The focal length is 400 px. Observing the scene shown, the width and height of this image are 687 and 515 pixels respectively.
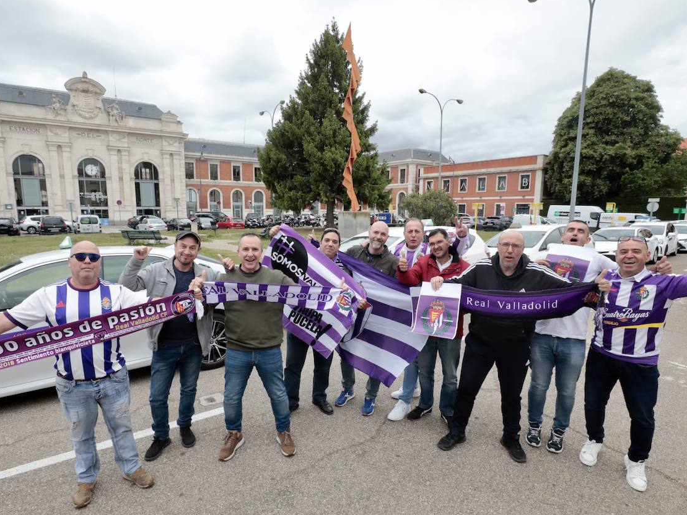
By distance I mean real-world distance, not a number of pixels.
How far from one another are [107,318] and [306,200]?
25.7 metres

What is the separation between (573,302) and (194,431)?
12.2 feet

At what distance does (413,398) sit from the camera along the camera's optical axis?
475cm

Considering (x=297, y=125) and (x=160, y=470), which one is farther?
(x=297, y=125)

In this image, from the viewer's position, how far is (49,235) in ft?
103

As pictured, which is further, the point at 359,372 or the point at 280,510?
the point at 359,372

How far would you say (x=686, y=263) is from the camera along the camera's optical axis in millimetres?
16551

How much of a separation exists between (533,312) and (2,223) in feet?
132

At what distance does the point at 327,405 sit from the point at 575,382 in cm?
243

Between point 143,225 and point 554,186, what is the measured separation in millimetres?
42231

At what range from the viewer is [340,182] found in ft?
89.9

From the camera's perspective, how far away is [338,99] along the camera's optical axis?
91.4 feet

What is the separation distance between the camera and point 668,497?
3081 mm

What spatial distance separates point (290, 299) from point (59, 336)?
1.81 m

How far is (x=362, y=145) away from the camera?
89.5 ft

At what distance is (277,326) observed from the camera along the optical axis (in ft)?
11.9

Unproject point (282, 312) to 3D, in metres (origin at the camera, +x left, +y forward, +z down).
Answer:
(0.57, 3.69, 0.52)

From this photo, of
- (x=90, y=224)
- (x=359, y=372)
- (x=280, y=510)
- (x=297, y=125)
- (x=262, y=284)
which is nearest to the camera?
(x=280, y=510)

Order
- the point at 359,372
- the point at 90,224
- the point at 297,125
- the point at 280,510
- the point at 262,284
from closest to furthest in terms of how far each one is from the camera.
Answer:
the point at 280,510, the point at 262,284, the point at 359,372, the point at 297,125, the point at 90,224

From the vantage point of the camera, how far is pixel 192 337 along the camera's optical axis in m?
3.54

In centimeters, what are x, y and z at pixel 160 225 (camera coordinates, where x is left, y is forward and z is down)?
(1626, 3511, -288)

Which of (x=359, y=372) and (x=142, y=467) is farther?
(x=359, y=372)

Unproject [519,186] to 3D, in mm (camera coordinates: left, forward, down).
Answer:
(-22893, 53065, -9244)
